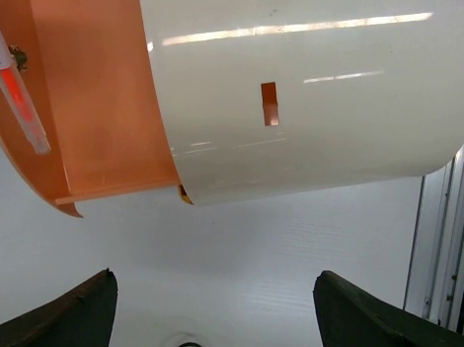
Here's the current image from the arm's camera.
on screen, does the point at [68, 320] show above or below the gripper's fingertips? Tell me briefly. The point at [68, 320] appears below the gripper's fingertips in the picture.
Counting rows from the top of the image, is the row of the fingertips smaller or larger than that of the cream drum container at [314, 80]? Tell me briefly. The row number is larger for the fingertips.
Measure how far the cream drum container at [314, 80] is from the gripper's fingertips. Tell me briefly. Around 0.111 m, I'd say.
